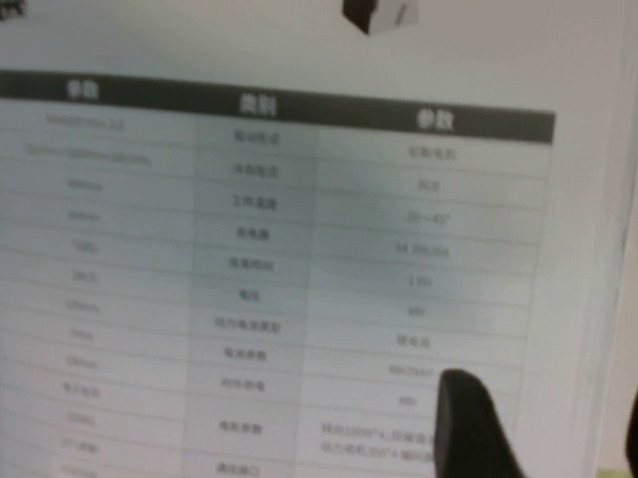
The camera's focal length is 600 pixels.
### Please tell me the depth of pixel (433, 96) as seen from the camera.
I'd say 6.2 inches.

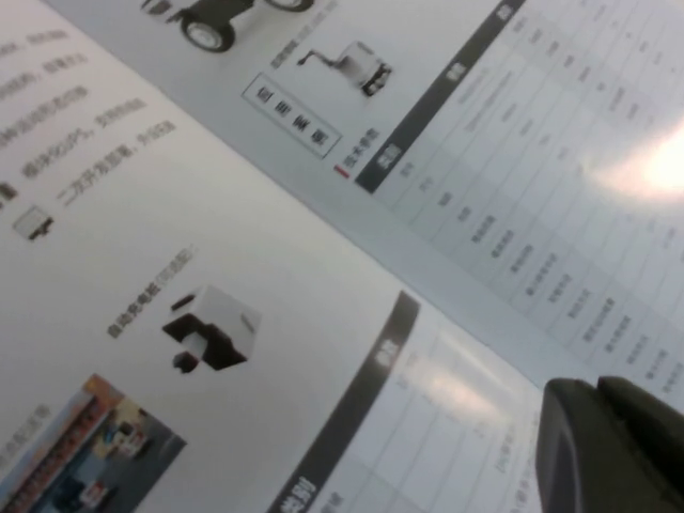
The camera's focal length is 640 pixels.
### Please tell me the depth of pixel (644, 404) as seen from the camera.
I'd say 3.9 inches.

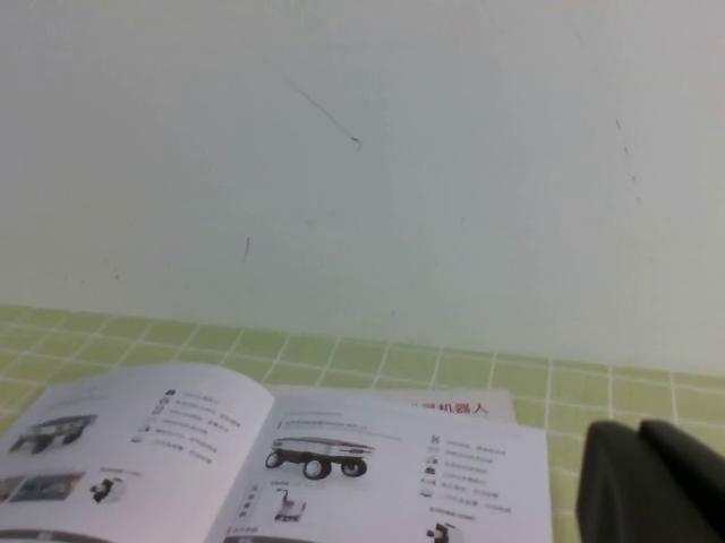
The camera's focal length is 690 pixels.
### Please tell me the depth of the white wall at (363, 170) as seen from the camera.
I'd say 22.7 inches.

